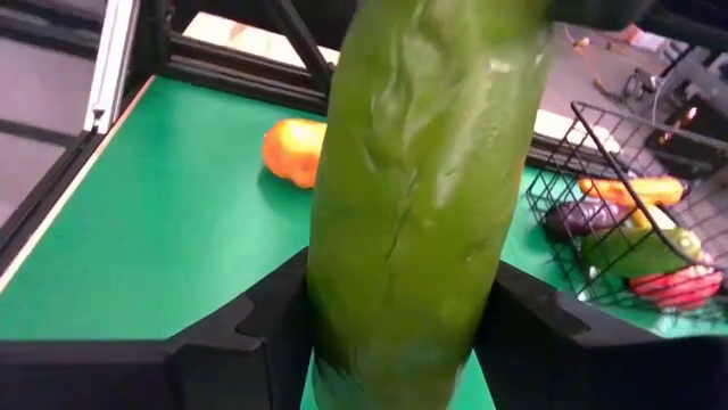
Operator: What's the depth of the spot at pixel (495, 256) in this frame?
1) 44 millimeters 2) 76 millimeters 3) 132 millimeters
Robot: 2
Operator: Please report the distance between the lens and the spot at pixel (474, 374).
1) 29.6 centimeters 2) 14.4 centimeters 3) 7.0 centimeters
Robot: 1
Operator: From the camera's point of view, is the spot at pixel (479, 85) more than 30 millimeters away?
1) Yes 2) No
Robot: 1
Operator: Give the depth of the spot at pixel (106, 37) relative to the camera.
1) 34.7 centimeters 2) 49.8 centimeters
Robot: 1
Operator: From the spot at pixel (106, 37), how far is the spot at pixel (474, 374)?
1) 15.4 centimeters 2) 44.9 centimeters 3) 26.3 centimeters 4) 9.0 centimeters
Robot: 2
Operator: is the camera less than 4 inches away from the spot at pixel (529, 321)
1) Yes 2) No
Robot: 1
